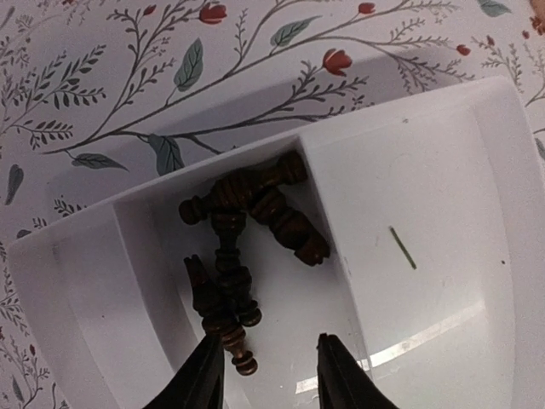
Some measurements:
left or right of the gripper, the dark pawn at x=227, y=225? left
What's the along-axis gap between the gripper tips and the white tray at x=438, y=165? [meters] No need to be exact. 0.06 m
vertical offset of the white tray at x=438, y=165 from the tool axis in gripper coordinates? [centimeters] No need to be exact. 5 cm up
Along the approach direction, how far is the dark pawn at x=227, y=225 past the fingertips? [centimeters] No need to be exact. 4 cm
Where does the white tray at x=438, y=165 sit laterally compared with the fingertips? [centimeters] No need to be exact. 8 cm to the right
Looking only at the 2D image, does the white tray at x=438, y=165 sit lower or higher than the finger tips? higher
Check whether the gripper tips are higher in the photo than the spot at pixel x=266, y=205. no
